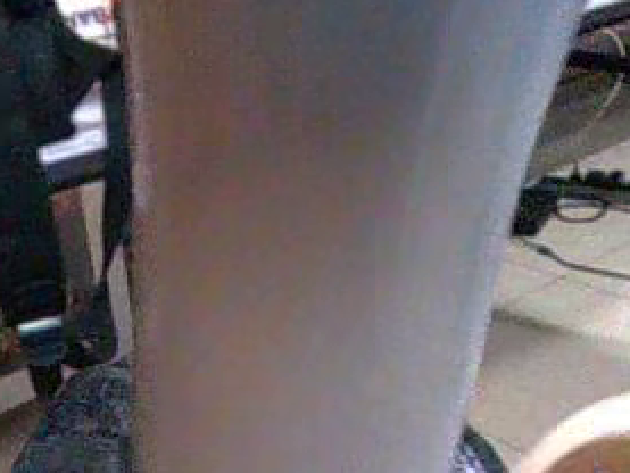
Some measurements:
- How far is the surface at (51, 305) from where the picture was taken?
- Approximately 53.7 cm
